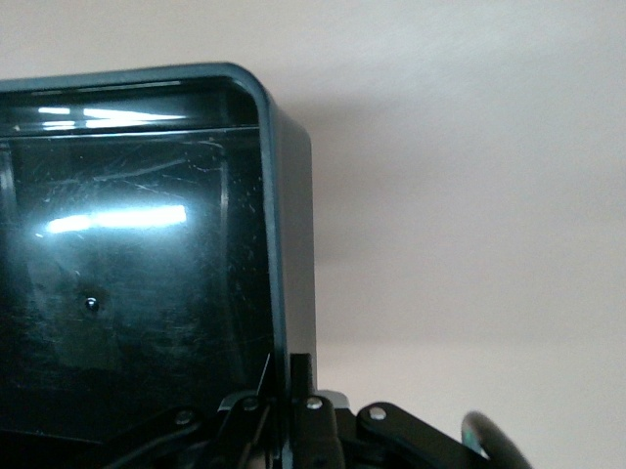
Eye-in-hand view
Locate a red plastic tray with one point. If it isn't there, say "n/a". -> n/a
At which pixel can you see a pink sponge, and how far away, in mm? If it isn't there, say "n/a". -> n/a
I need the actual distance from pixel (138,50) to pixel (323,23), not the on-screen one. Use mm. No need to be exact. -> The distance is about 152 millimetres.
